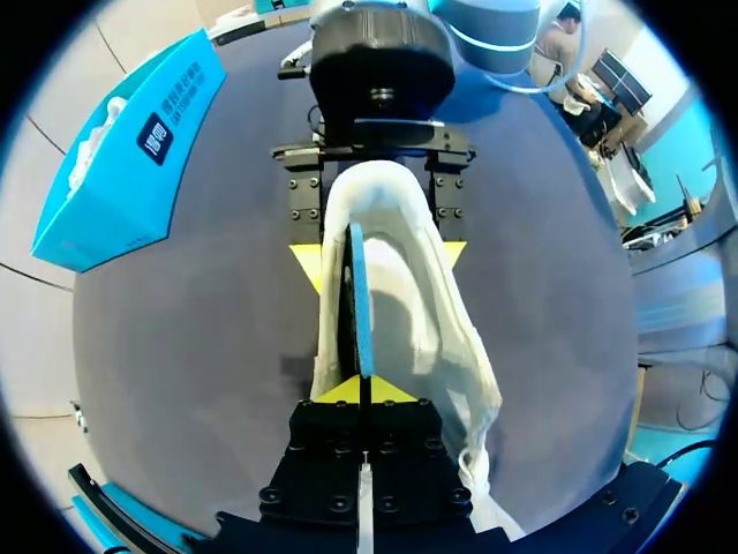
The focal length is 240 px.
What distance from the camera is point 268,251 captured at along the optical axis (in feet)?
0.689

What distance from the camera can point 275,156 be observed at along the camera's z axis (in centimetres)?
13.8

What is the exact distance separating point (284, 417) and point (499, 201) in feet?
0.981

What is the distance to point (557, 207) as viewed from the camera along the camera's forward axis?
0.743 feet

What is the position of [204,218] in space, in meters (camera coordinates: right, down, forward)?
(-0.177, -0.070, 0.217)

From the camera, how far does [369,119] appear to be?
0.124 metres

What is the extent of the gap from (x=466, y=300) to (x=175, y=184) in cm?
36.2

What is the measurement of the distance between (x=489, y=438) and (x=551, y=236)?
0.226m

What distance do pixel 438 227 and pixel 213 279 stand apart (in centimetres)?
20.4

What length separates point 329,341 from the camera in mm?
125

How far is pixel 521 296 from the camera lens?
0.204m

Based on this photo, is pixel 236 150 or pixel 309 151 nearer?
pixel 309 151

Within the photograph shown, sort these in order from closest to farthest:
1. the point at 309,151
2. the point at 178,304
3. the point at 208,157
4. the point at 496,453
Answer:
the point at 309,151
the point at 496,453
the point at 178,304
the point at 208,157

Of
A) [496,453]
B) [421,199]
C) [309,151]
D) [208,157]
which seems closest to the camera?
[421,199]

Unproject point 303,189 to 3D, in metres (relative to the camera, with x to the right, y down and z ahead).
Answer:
(-0.040, -0.059, 0.143)

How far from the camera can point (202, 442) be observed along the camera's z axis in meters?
0.168

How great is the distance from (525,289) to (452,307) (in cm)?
14.2

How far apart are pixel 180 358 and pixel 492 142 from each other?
437mm

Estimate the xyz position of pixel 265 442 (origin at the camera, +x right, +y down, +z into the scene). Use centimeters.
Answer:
(-9.2, 14.5, 17.4)

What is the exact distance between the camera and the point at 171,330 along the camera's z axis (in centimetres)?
19.2

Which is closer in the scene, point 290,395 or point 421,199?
point 421,199

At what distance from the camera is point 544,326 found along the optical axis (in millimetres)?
198

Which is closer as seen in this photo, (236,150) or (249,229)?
(249,229)
